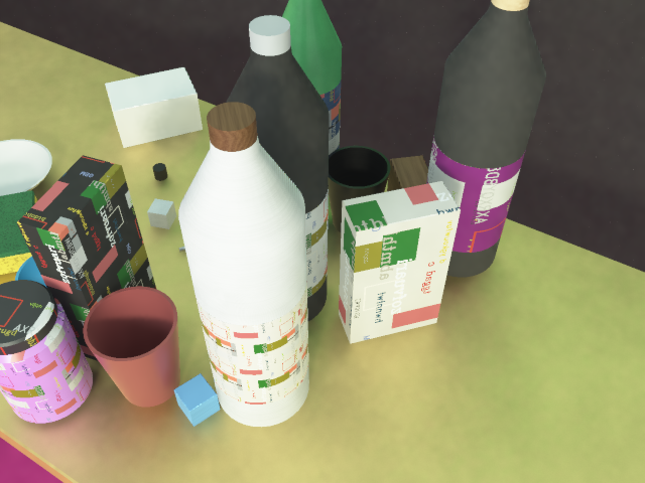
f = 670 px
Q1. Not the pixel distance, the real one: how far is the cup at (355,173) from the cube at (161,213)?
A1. The cube at (161,213) lies at a distance from the cup at (355,173) of about 0.227 m.

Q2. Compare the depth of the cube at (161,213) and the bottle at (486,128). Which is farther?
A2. Seen from the camera, of the cube at (161,213) and the bottle at (486,128) the further one is the cube.

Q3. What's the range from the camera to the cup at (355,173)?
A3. The depth of the cup at (355,173) is 0.769 m.

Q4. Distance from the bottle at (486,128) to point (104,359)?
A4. The Euclidean distance from point (104,359) to the bottle at (486,128) measures 0.379 m.

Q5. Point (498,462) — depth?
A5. The depth of point (498,462) is 0.581 m.

